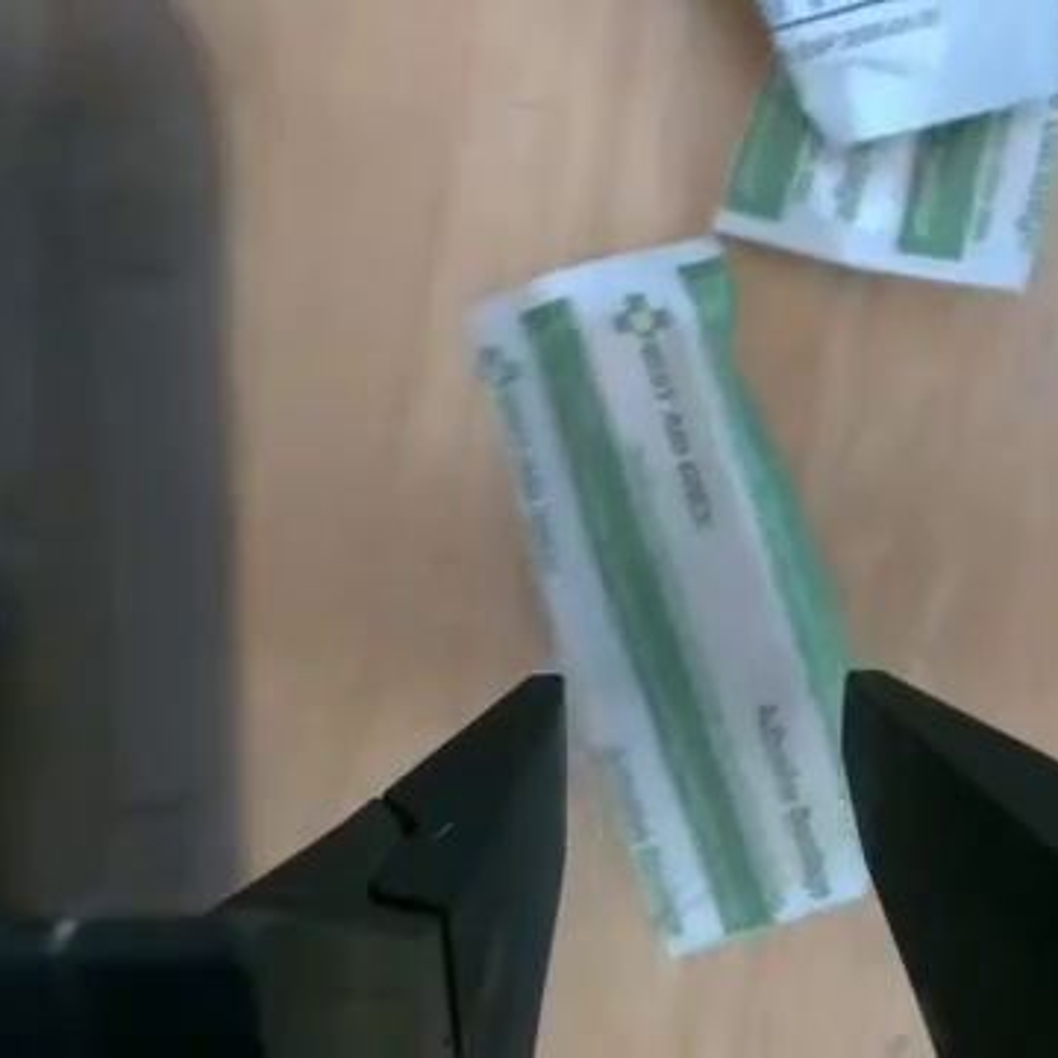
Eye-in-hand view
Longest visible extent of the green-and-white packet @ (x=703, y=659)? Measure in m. 0.086
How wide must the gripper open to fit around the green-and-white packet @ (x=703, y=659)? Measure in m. 0.032
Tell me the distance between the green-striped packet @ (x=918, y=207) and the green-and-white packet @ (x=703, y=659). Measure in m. 0.057
